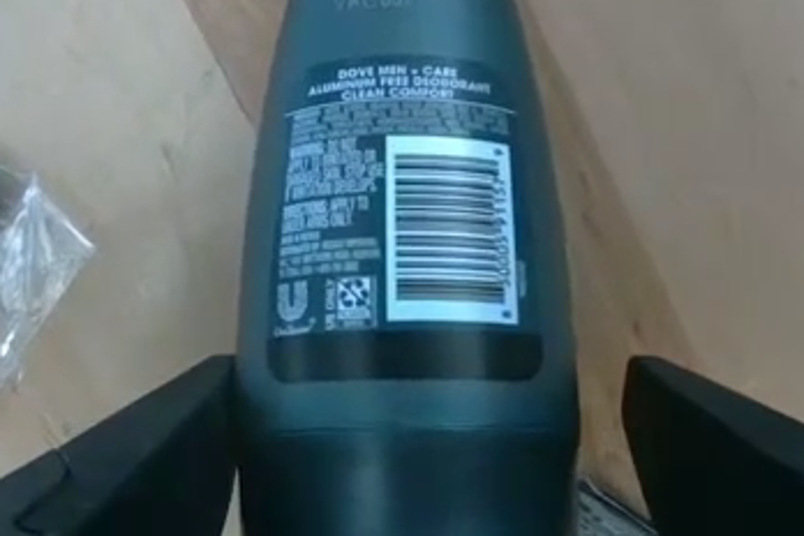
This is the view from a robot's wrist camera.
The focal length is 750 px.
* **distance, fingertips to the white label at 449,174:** 1.4 inches.
